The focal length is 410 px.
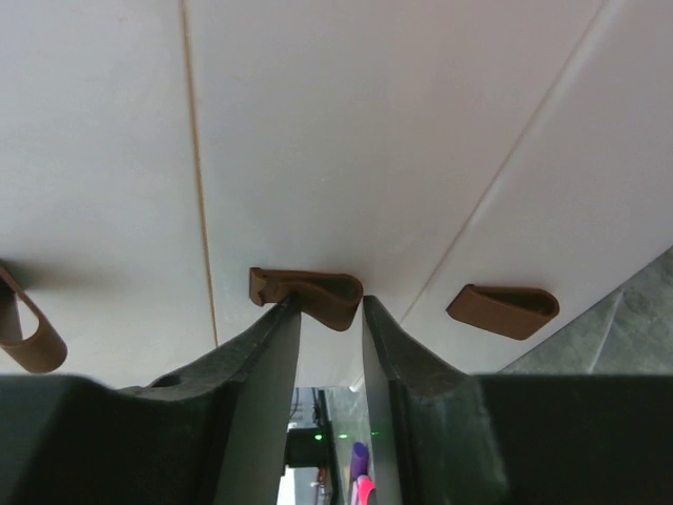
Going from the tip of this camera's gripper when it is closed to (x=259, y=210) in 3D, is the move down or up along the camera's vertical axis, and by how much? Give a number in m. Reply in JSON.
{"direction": "up", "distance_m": 0.029}

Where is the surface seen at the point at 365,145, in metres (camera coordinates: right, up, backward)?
(0.005, 0.025, -0.098)

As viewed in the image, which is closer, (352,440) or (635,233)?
(635,233)

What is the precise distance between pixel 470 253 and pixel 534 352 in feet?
0.332

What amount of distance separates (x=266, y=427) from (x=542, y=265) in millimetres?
108

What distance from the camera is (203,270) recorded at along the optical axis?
13.3 cm

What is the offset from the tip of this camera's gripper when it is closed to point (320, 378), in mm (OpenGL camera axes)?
(-8, -53, -83)

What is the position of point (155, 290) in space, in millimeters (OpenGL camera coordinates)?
(-64, -14, -140)

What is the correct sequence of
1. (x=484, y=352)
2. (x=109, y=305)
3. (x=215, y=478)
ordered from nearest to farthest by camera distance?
(x=215, y=478)
(x=109, y=305)
(x=484, y=352)

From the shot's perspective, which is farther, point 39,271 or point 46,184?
point 39,271

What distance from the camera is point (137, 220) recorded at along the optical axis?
11.1cm

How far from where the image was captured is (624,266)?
0.147 metres

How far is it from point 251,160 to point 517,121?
0.063 meters

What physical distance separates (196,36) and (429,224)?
0.078 metres

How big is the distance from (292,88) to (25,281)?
0.111m

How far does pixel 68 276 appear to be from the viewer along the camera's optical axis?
0.129m

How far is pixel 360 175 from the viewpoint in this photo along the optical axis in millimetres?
105

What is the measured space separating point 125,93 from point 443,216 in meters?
0.085

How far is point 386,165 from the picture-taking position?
0.103m

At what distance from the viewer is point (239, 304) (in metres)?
0.153

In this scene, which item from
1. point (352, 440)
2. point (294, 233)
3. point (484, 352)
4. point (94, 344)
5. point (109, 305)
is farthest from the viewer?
point (352, 440)

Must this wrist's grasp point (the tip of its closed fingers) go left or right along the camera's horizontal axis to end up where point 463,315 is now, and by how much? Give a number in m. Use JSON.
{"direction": "right", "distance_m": 0.051}

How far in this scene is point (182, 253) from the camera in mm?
125

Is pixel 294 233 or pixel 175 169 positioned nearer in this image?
pixel 175 169

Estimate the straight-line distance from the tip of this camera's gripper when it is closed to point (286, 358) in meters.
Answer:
0.041

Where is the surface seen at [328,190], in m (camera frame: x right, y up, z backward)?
(-0.004, 0.016, -0.109)

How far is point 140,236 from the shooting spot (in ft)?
0.383
